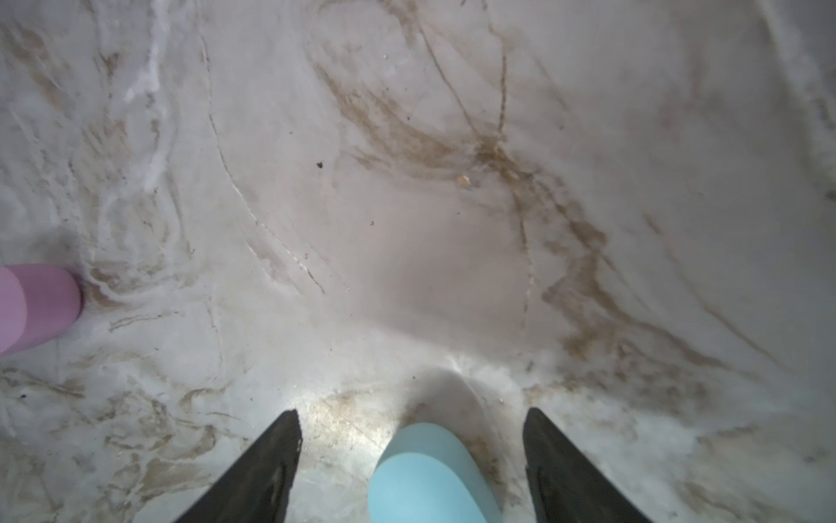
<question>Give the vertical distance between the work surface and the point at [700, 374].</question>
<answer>around 0 centimetres</answer>
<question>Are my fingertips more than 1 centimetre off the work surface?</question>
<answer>yes</answer>
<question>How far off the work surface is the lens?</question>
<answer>around 12 centimetres</answer>
